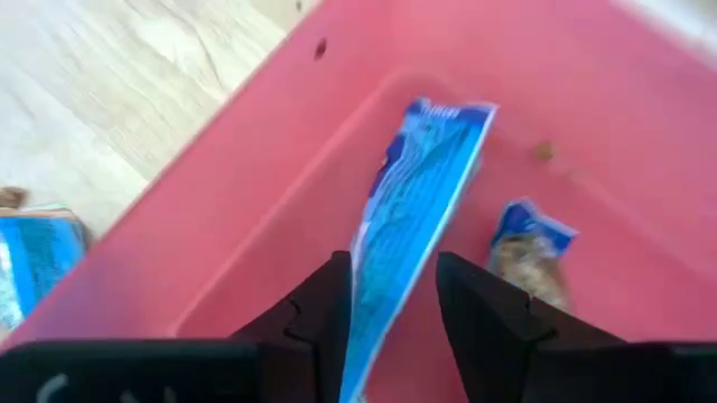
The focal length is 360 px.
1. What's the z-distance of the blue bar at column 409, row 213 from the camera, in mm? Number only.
118
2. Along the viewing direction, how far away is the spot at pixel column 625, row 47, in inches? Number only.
6.7
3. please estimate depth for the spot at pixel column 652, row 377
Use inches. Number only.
1.5
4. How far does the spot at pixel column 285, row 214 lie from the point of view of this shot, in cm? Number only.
15.6
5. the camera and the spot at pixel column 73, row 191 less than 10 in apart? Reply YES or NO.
YES
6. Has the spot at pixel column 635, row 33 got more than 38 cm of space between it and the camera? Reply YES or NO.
NO
